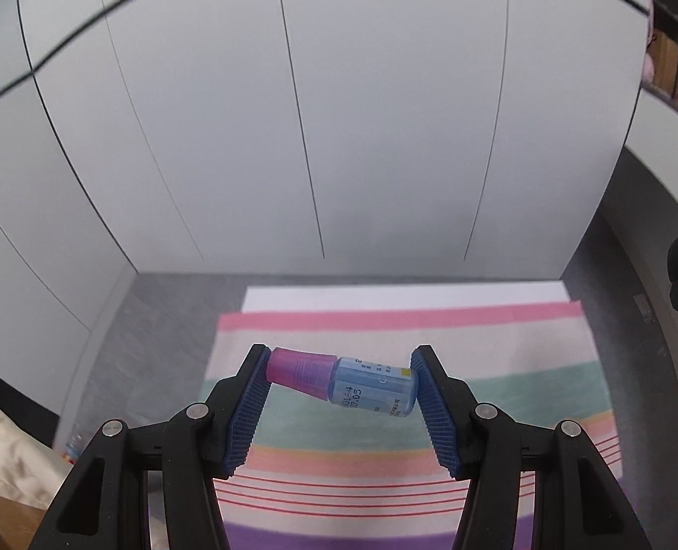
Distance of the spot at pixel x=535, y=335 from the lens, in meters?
Close to 0.378m.
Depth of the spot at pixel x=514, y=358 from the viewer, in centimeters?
I'd estimate 36.1cm.
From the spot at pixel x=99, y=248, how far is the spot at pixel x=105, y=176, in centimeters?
About 32.2cm, straight-line.
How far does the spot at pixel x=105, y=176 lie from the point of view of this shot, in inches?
It's 31.1in away.
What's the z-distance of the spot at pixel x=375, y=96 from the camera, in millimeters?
Looks like 592mm.
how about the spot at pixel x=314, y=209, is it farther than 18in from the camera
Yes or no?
Yes
